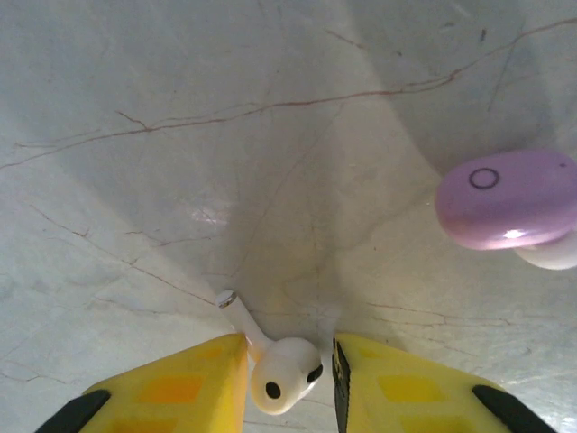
Query: does pixel (x=417, y=102) exceed 20 cm in distance from the camera
Write 1 for yes and 0 for no.
Result: 0
Query: What is the distance between pixel (x=526, y=315) and pixel (x=15, y=26), measured point to point? I need it in cm. No need to be exact. Just the number.
Result: 12
Query: Relative to the camera, is pixel (x=45, y=278) farther off than pixel (x=526, y=315)? Write 1 for yes and 0 for no.
Result: 1
Query: what is distance of pixel (x=507, y=211) to the camera
I need it in cm. No need to be exact. Just the number.
Result: 5
Query: Tell me the distance between pixel (x=232, y=199) and pixel (x=45, y=278). I need it in cm. No need to be exact. Just the number.
Result: 7
Query: Range to pixel (x=232, y=199)? I need it in cm. No need to be exact. Just the number.
Result: 8
Query: How far is pixel (x=146, y=200) to pixel (x=507, y=211)? I need it in cm. No need to be exact. Just the number.
Result: 7
